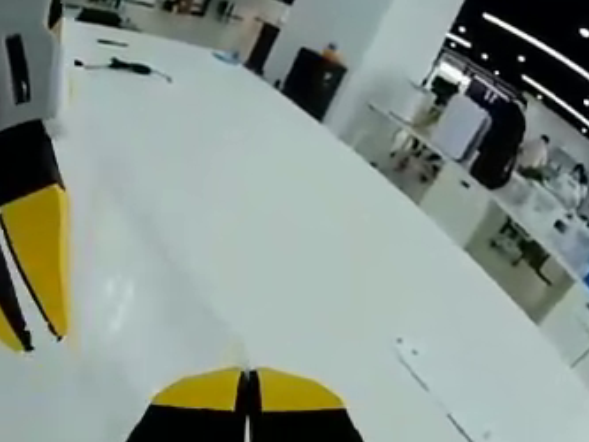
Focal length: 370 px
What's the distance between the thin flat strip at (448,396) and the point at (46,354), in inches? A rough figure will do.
22 inches

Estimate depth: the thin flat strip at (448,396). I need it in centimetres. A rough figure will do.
52 centimetres

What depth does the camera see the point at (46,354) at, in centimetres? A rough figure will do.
29 centimetres

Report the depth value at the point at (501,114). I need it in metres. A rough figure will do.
2.29 metres

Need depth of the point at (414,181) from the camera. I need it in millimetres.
3143 millimetres

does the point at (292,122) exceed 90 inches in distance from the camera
no

